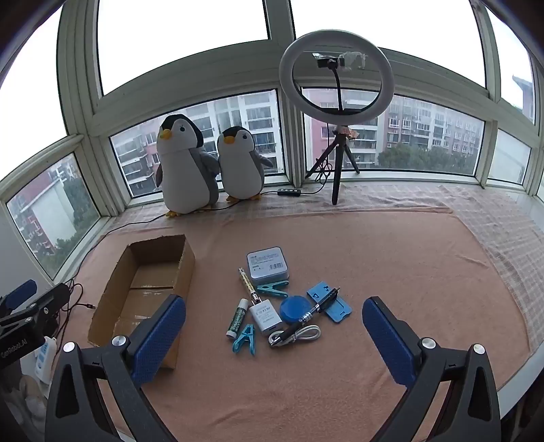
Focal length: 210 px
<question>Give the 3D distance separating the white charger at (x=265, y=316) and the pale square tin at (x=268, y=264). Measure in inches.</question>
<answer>4.1</answer>
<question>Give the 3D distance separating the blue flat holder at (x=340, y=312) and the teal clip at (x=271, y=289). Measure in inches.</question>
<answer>4.8</answer>
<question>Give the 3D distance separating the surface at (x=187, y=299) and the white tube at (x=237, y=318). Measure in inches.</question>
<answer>4.6</answer>
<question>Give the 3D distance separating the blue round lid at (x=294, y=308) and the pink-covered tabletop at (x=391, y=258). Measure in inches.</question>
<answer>8.9</answer>
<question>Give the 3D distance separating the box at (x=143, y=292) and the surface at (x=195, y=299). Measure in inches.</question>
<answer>5.2</answer>
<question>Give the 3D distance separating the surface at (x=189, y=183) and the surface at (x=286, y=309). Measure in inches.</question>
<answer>17.0</answer>
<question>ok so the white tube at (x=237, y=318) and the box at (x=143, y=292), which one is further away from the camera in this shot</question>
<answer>box</answer>
